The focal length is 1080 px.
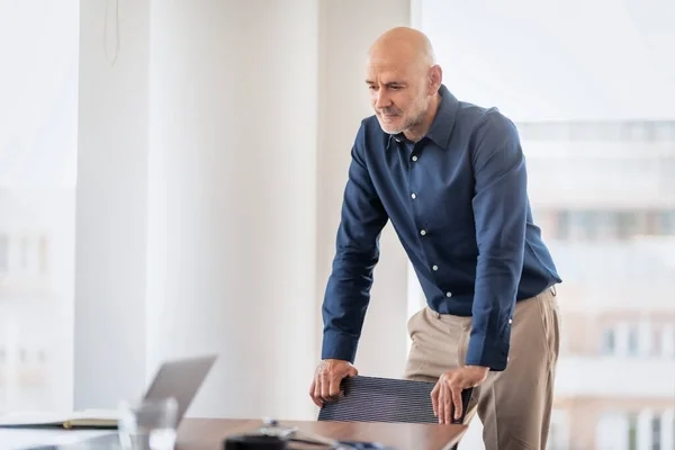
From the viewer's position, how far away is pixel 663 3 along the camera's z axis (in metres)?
3.74

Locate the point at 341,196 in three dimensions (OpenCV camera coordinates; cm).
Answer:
(1, -10, 391)

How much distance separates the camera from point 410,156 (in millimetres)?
2887

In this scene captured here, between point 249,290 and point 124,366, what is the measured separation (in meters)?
0.52

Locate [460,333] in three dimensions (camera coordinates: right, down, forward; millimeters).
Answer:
(330, 291, 2883)

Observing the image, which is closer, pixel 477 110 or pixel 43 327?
pixel 477 110

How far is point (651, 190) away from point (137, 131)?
5.95 ft

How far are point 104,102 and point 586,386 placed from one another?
1.94m

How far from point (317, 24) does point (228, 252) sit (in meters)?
0.87

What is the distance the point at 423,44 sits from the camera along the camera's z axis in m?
2.78

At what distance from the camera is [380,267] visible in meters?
3.88

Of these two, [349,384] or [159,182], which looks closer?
[349,384]

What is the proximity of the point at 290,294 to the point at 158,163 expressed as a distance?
0.65 meters

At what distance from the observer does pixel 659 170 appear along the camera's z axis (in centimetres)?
375

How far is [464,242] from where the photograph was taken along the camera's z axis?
2.85 metres

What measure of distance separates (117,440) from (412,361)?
3.90 ft

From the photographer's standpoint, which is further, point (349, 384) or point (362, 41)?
point (362, 41)

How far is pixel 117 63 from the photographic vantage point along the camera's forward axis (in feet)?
12.1

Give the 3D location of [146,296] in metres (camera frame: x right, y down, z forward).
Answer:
(-0.68, 0.25, 3.84)

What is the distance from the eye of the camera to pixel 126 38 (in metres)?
3.74

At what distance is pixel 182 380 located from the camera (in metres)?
1.87
